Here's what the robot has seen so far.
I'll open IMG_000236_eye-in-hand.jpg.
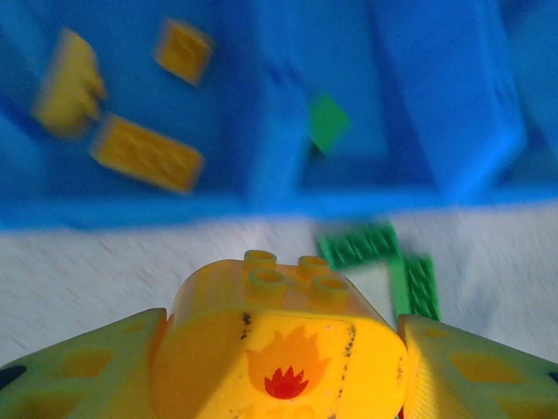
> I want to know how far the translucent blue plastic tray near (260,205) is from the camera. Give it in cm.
Approximately 21 cm
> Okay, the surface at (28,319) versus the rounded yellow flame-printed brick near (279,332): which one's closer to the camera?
The rounded yellow flame-printed brick near (279,332)
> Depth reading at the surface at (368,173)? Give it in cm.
Approximately 30 cm
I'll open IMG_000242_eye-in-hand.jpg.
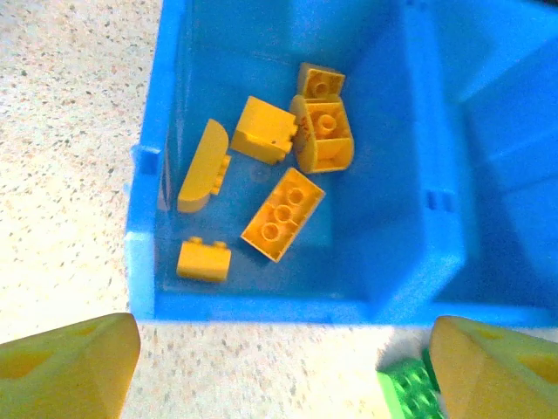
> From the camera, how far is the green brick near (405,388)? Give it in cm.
Approximately 24 cm
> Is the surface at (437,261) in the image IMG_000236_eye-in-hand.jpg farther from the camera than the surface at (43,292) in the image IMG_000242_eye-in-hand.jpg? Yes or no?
Yes
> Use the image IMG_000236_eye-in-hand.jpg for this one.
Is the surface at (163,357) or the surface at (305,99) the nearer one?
The surface at (163,357)
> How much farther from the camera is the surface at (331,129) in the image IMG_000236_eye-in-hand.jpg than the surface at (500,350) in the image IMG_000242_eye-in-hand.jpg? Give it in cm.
19 cm
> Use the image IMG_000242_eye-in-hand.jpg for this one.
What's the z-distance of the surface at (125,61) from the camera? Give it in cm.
Approximately 27 cm
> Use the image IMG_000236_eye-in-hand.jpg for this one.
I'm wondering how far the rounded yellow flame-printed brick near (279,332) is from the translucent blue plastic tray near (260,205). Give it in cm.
Approximately 15 cm
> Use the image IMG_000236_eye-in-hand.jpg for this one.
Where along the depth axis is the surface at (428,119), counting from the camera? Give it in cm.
Approximately 26 cm
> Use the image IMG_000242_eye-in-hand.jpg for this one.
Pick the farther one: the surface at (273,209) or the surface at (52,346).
The surface at (273,209)
